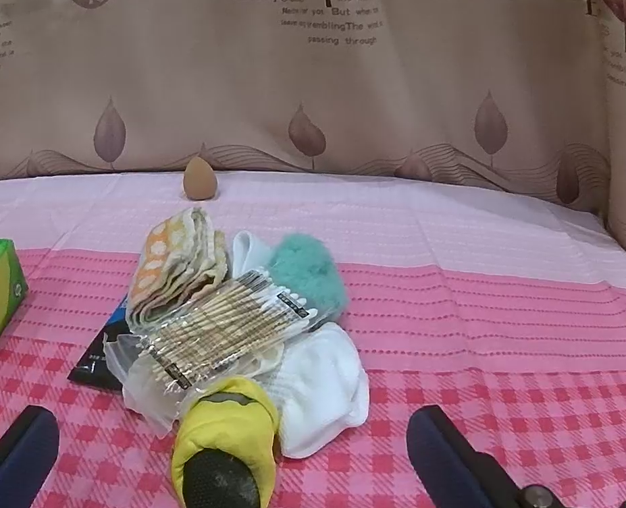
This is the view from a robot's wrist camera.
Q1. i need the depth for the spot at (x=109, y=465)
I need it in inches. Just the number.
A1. 7.6

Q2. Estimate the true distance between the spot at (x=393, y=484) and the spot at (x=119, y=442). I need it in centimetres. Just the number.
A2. 16.2

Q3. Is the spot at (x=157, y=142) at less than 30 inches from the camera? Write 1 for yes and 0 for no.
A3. 1

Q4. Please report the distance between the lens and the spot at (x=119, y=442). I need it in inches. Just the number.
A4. 8.2

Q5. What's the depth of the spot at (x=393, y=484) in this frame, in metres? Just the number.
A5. 0.205

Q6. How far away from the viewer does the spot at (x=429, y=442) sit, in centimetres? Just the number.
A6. 9.5

